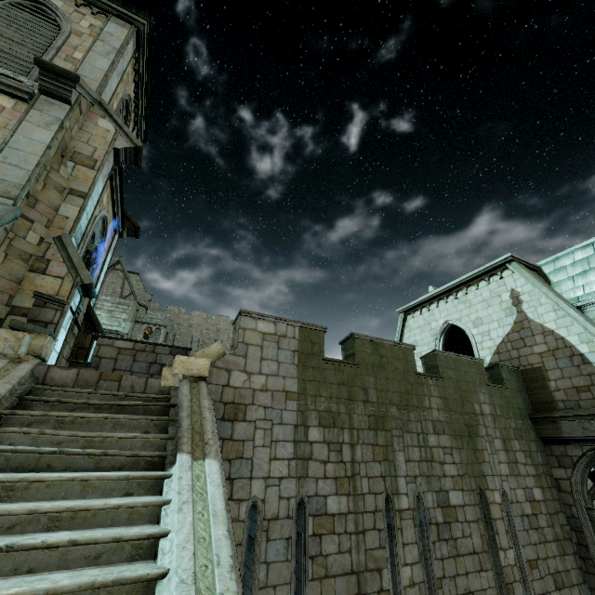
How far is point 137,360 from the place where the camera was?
8750 mm

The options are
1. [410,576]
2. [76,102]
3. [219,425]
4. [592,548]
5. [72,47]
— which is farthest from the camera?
[72,47]

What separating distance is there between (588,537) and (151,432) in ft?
41.1

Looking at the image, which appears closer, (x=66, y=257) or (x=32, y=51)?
(x=66, y=257)

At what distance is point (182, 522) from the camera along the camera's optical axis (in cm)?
303

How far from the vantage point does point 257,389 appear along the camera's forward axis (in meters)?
6.47

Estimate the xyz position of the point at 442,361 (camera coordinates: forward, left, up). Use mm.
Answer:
(9461, -4597, -2025)

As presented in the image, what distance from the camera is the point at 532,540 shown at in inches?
324

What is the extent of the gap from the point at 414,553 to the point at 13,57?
1670 centimetres

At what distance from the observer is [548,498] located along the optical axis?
30.0 feet

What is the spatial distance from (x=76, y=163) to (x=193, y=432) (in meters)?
7.97

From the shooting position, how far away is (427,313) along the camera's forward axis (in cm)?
1571

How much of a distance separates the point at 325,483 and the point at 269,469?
134 cm

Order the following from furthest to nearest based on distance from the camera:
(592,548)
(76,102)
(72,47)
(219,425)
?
(72,47), (592,548), (76,102), (219,425)

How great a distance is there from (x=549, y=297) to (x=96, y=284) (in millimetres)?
16437

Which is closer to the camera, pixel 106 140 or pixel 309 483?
pixel 309 483

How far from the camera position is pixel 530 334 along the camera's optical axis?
36.6 feet

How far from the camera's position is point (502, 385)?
34.4ft

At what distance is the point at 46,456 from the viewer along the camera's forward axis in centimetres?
351

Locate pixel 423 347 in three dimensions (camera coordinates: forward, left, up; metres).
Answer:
(15.46, -6.55, -2.58)

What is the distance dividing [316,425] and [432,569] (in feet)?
13.4

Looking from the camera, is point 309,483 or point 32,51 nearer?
point 309,483

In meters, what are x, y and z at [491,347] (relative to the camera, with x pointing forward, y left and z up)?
(12.33, -8.03, -2.06)
